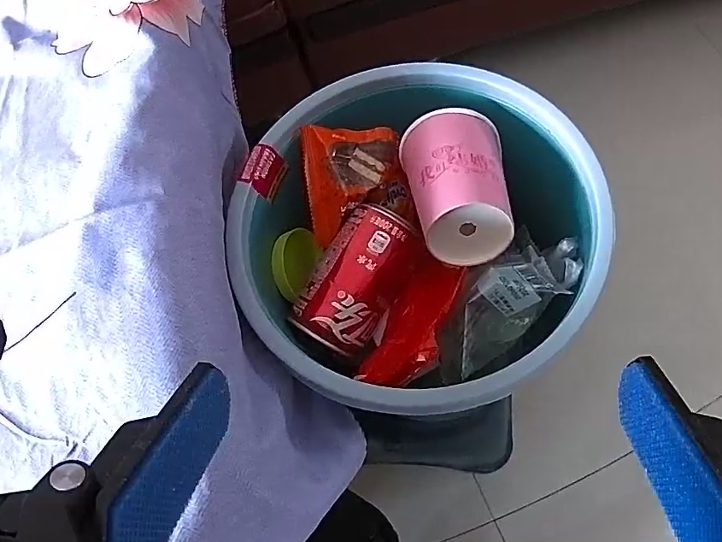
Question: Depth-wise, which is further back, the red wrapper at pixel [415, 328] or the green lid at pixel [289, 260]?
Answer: The green lid.

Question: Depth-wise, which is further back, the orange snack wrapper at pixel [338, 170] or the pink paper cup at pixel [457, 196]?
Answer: The orange snack wrapper.

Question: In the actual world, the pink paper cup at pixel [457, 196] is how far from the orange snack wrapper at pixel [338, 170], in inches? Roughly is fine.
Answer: Around 4in.

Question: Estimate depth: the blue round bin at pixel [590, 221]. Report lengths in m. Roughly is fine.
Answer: Around 0.30m.

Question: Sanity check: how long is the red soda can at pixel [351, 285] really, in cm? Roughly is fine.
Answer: Around 10cm.

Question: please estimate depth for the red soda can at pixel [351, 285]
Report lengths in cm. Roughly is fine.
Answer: Around 32cm.

